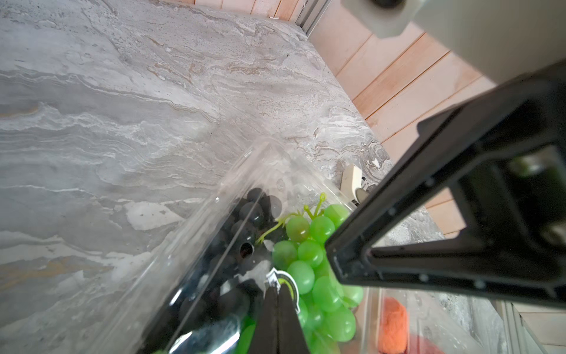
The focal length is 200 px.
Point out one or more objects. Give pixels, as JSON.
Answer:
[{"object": "round sticker", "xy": [289, 281]}]

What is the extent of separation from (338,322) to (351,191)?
6.16 inches

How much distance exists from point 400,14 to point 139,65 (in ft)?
0.687

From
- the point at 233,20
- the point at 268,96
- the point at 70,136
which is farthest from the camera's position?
the point at 233,20

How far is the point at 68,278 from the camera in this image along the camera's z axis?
10.9 centimetres

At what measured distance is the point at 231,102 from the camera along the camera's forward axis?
226mm

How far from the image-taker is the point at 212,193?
0.561 feet

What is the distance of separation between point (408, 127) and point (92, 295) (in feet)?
1.726

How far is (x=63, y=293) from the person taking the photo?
0.106 metres

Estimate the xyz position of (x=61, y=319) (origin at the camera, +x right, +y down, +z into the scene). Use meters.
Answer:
(-0.112, 0.067, 0.102)

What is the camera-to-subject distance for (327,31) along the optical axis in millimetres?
453

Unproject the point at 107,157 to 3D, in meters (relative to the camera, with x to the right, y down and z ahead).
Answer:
(-0.121, -0.016, 0.141)

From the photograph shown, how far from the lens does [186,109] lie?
0.191 m

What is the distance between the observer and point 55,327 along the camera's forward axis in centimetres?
10.0

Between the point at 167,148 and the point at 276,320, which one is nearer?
the point at 276,320

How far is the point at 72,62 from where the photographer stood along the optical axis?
0.504 ft

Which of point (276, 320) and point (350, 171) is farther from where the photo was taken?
point (350, 171)

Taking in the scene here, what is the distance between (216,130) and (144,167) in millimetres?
74
